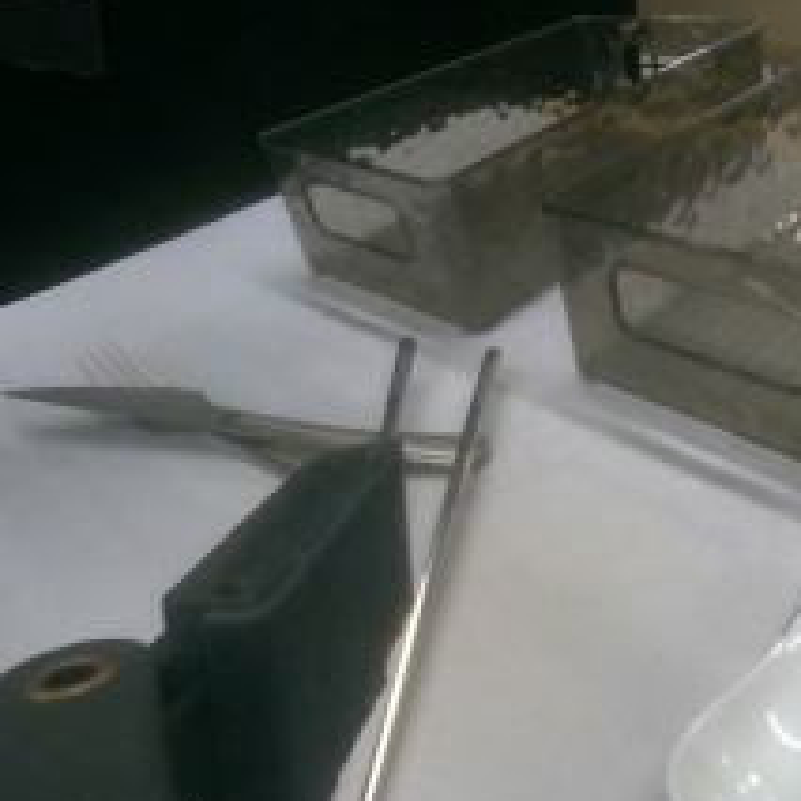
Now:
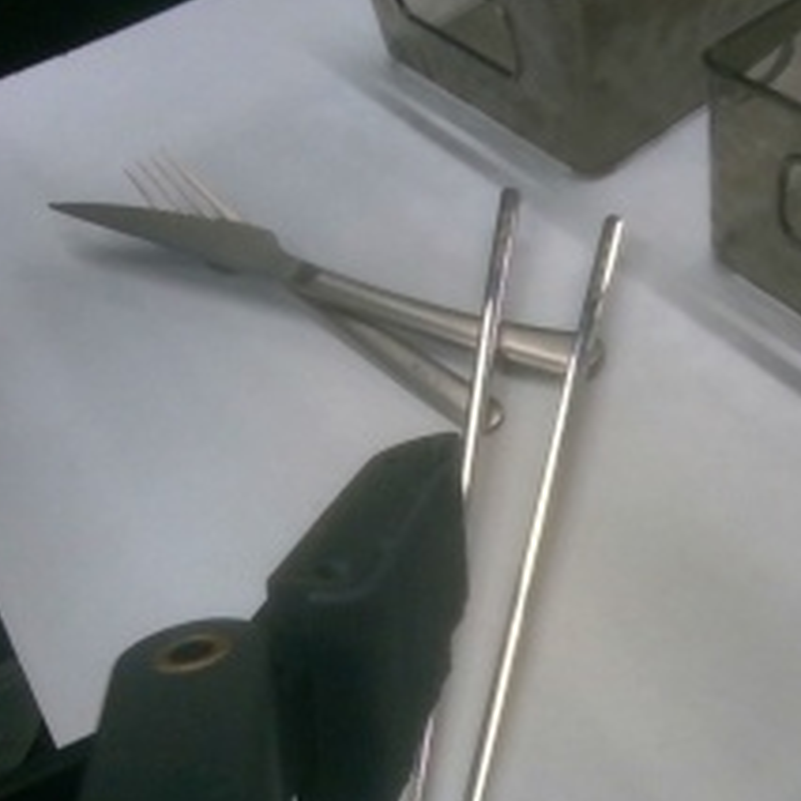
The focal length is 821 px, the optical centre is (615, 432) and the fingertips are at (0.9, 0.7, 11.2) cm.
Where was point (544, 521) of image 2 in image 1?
[430, 582]
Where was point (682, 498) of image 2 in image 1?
[557, 544]
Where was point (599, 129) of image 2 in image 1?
[481, 293]
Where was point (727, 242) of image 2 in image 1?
[589, 359]
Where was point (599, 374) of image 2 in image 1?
[484, 465]
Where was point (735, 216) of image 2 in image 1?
[590, 333]
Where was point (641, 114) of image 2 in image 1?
[516, 282]
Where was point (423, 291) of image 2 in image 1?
[332, 421]
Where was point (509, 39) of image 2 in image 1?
[402, 230]
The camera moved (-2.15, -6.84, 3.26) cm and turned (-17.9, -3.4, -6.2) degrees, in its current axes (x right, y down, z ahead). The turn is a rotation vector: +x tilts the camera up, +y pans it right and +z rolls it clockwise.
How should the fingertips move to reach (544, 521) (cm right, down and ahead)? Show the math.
Same point in image 1: (430, 582)
Lens distortion: small
With the camera's turn undone = (430, 582) rotated by (17.9, 3.4, 6.2) degrees = (481, 305)
Shift in y = 305 - 521 = -216 px
Pixels from centre = 305 - 432 = -127 px
Depth = (focal length * move down - pixels from centre * move ahead) / shift = (821 * (-6.84) - (-127) * 3.26) / (-216) = (-5615.64 - (-414.02)) / (-216) = -5201.62 / (-216) = 24.1 cm
Right of the camera = (x - centre x) * depth / focal length = (544 - 615) * 24.1 / 821 = -2.1 cm
Down from the camera = (y - centre y) * depth / focal length = (521 - 432) * 24.1 / 821 = 2.6 cm
Offset = (right, down, depth) - fingertips = (-2.1, 2.6, 24.1) - (0.9, 0.7, 11.2) = (-3.0, 1.9, 12.9) cm
If I closed now, would that point be between the fingertips? no
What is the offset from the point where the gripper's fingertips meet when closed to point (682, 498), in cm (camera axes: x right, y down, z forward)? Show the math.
Same point in image 1: (557, 544)
Lens distortion: small
With the camera's turn undone = (557, 544) rotated by (17.9, 3.4, 6.2) degrees = (608, 281)
Shift in y = 281 - 498 = -217 px
Pixels from centre = 281 - 432 = -151 px
Depth = (focal length * move down - pixels from centre * move ahead) / shift = (821 * (-6.84) - (-151) * 3.26) / (-217) = (-5615.64 - (-492.26)) / (-217) = -5123.38 / (-217) = 23.6 cm
Right of the camera = (x - centre x) * depth / focal length = (682 - 615) * 23.6 / 821 = 1.9 cm
Down from the camera = (y - centre y) * depth / focal length = (498 - 432) * 23.6 / 821 = 1.9 cm
Offset = (right, down, depth) - fingertips = (1.9, 1.9, 23.6) - (0.9, 0.7, 11.2) = (1.0, 1.2, 12.4) cm
If I closed now, would that point be between the fingertips? no
